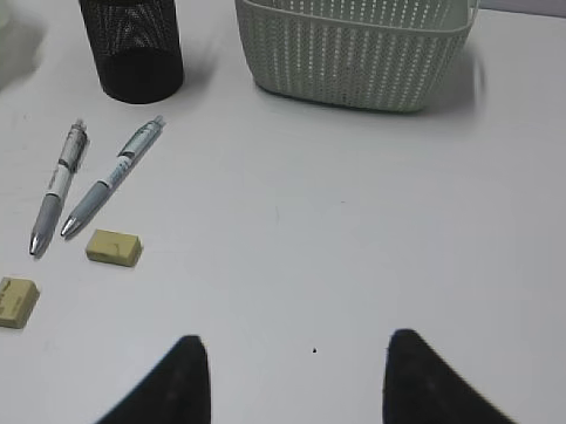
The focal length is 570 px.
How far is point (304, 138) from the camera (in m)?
0.50
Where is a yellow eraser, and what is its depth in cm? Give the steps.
Location: (15, 298)
Edge pixels: (1, 326), (24, 280)
Size in the image = sqrt((24 - 1)^2 + (326 - 280)^2) = 51 px
Actual size: about 3.2 cm
Distance from the camera = focal length * actual size / size in the image = 570 * 3.2 / 51 = 35.8 cm
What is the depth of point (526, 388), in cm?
36.3
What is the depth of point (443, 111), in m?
0.53
